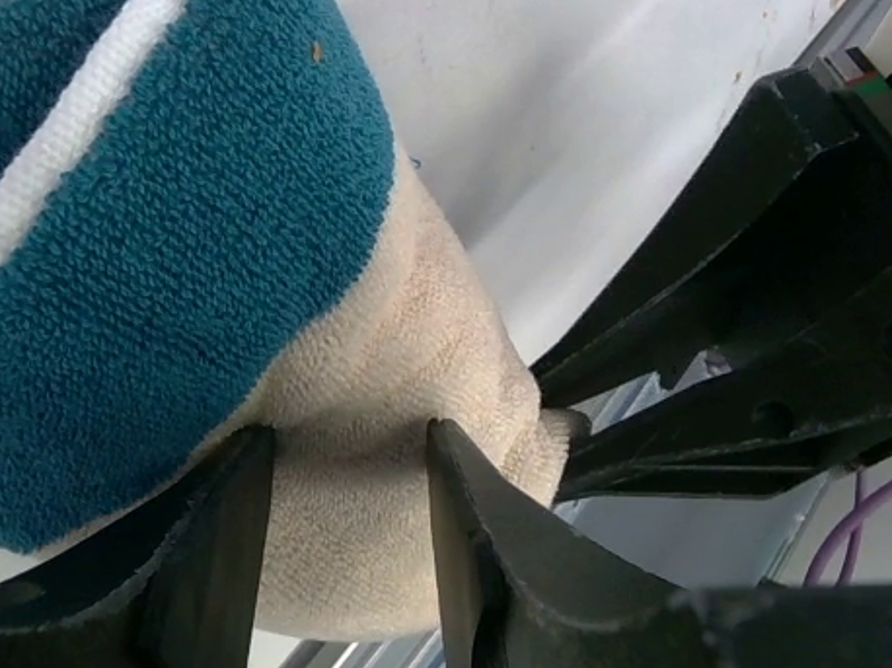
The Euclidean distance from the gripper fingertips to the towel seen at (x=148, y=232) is 65 mm.
